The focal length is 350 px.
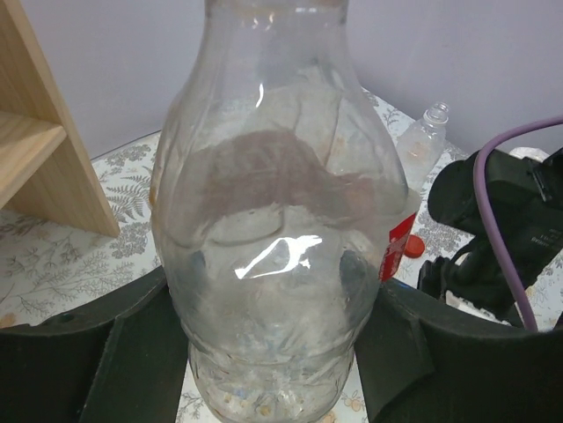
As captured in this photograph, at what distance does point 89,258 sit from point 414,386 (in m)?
0.520

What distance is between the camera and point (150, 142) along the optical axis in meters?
0.655

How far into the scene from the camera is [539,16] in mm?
573

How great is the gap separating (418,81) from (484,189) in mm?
611

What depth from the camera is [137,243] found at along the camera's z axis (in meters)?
0.521

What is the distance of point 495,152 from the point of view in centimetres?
27.7

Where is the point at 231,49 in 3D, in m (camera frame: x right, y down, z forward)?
(-0.055, -0.211, 0.439)

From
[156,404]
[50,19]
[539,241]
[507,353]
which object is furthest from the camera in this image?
[50,19]

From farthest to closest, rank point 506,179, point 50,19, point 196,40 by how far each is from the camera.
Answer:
1. point 196,40
2. point 50,19
3. point 506,179

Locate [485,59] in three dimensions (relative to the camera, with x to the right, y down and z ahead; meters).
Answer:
(0.407, -0.299, 0.659)

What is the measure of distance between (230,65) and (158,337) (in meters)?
0.401

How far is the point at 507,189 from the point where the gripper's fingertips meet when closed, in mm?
221

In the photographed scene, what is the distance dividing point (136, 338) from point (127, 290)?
1.9 cm

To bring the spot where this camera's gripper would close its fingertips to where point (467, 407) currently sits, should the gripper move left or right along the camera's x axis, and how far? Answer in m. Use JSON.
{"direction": "right", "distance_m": 0.035}

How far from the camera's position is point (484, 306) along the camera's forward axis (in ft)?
1.044

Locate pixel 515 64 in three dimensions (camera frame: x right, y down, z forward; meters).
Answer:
(0.445, -0.276, 0.628)

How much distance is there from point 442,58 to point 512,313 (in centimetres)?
59.1

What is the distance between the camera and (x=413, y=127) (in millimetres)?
490

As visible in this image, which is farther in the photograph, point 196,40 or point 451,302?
point 196,40

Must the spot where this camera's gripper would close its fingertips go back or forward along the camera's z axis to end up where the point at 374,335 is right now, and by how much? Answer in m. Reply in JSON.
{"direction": "back", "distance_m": 0.047}

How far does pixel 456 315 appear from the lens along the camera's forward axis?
0.081m

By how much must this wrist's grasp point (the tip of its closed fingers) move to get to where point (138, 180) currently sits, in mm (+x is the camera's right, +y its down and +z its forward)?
(-234, -78, 447)

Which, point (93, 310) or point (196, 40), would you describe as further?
point (196, 40)

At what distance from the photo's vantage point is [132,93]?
1.999 ft

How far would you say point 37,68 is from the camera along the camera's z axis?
30.6 centimetres

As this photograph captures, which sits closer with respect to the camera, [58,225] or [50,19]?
[50,19]

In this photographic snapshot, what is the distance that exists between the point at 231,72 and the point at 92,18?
24.2 cm
